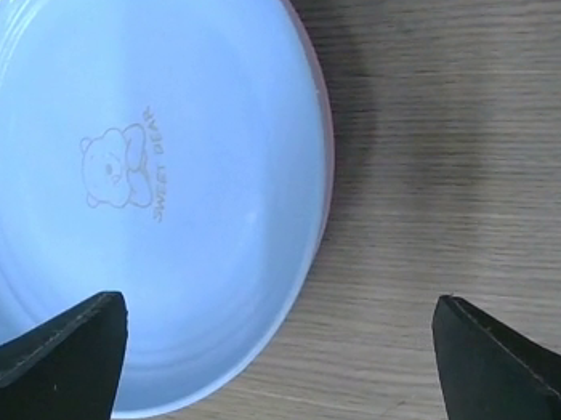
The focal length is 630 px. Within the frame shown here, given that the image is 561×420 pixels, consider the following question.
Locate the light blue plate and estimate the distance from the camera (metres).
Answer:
(117,153), 0.257 metres

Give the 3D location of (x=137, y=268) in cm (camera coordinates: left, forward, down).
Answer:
(5.9, 26.0, 2.4)

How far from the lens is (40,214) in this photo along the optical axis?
0.278 meters

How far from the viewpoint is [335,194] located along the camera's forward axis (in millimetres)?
252

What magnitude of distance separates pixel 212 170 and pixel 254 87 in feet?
0.117

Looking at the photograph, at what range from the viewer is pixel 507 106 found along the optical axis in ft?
0.736

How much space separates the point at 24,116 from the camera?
276mm

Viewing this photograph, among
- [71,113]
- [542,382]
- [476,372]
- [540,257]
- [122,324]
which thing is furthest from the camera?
[71,113]

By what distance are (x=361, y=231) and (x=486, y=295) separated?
0.054m

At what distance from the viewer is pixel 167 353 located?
24.8 cm

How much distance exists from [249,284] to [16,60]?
14.3 cm

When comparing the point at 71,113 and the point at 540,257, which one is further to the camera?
the point at 71,113

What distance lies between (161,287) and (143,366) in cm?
3.2

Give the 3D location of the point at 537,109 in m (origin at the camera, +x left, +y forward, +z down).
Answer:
(-0.091, 0.221, -0.035)

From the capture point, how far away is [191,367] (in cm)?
23.4

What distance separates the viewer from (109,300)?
0.138 meters

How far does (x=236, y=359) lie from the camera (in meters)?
0.214

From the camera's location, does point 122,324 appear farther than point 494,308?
No
